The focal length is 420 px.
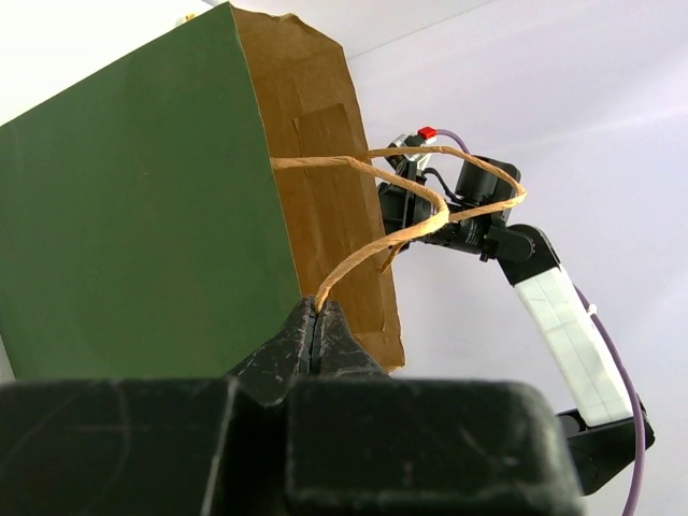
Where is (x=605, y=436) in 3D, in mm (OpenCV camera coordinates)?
(291, 189, 450)

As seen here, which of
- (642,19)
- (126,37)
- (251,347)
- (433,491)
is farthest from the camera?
(642,19)

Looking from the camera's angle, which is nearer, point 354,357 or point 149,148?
point 354,357

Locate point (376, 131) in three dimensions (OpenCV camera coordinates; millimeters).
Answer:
(80, -257, 831)

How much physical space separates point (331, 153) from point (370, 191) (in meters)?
0.036

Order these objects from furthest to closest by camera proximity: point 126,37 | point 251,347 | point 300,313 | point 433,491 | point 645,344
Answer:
point 645,344 > point 126,37 > point 251,347 > point 300,313 > point 433,491

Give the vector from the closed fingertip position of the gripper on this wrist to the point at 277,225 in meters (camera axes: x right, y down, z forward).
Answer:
(-0.019, -0.032, 0.025)

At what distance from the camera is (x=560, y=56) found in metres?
0.668

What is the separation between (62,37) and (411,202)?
381 millimetres

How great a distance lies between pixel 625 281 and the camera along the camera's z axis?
2.219ft

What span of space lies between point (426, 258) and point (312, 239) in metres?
0.569

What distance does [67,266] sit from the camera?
24.3 cm

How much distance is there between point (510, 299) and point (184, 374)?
2.229 ft

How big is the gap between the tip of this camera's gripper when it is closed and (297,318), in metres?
0.029

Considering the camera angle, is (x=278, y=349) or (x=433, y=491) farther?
(x=278, y=349)

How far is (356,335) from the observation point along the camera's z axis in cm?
28.7

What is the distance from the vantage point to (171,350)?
21.6cm

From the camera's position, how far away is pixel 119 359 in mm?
238

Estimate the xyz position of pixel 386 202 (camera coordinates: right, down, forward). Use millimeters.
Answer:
(59, -69, 490)

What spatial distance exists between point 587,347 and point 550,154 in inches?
14.34

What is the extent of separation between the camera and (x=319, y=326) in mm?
115

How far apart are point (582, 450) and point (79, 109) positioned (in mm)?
553

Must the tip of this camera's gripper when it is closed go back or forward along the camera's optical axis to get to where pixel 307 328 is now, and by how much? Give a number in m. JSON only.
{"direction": "back", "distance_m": 0.037}

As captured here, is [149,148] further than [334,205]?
No

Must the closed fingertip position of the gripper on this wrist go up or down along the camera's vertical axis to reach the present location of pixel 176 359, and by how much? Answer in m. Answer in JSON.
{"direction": "down", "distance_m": 0.033}

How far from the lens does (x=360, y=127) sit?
10.40 inches

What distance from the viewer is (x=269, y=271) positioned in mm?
180
